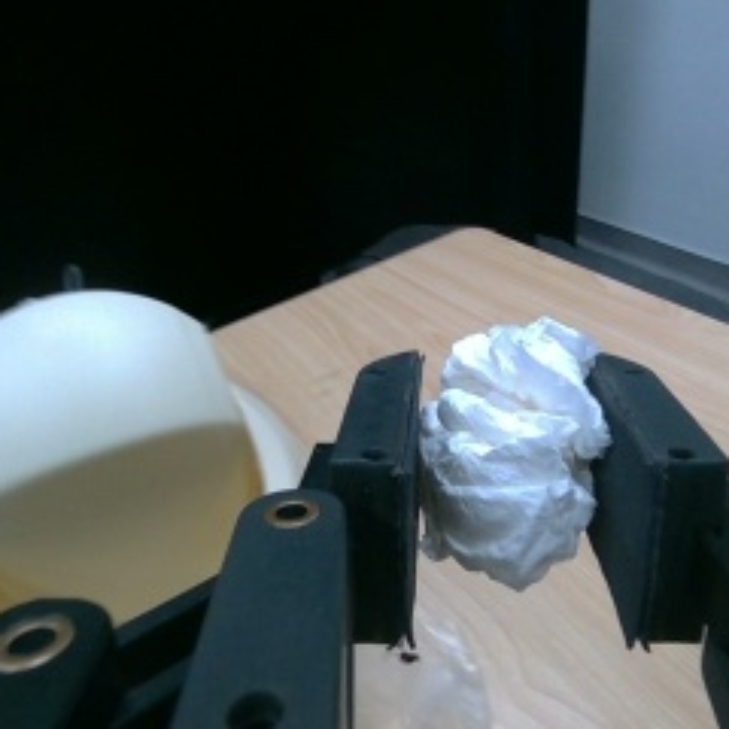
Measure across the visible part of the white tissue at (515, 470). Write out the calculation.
Actual size ≈ 3.8 cm
Endpoints: (511, 327), (519, 588)
Size in the image = sqrt((519 - 511)^2 + (588 - 327)^2) = 261 px
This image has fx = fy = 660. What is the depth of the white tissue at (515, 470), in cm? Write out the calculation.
Distance = focal length * actual size / size in the image = 660 * 3.8 / 261 = 9.6 cm
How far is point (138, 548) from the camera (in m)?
0.220
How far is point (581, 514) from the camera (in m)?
0.089
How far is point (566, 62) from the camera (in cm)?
154.3
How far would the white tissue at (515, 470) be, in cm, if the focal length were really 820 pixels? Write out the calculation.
Distance = focal length * actual size / size in the image = 820 * 3.8 / 261 = 11.9 cm
